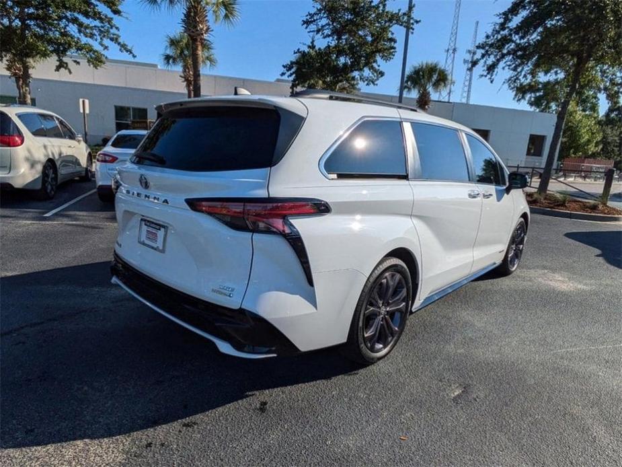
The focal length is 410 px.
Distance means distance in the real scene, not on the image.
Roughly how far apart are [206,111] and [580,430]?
3.07m

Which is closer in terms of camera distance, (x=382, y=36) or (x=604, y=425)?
(x=604, y=425)

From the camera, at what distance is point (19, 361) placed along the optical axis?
2.85m

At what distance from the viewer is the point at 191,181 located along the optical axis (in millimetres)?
2410

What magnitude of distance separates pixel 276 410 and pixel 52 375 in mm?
1501

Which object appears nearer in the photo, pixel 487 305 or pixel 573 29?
pixel 487 305

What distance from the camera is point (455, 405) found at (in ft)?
8.64

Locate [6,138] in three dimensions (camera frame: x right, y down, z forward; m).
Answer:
(-5.25, -1.64, 7.11)

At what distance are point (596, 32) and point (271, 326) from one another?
40.5ft

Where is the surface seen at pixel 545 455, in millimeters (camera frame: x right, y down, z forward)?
(1274, 1207, 2240)

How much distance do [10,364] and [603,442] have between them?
3.76 meters

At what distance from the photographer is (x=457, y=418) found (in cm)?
251

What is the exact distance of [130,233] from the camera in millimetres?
2977

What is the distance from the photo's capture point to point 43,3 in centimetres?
1350

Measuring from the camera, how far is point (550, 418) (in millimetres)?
2555

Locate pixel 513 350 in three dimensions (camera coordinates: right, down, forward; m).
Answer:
(1.67, 0.97, 3.40)

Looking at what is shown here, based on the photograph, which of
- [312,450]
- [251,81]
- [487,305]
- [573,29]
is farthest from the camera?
[251,81]

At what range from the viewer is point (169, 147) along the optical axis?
2.84 metres

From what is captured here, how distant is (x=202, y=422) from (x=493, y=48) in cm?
1377

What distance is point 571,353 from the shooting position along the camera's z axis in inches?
134

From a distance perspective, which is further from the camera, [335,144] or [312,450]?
[335,144]

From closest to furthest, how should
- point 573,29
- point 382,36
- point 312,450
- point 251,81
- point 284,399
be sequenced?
point 312,450 → point 284,399 → point 573,29 → point 382,36 → point 251,81

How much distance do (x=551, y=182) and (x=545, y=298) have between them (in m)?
22.7
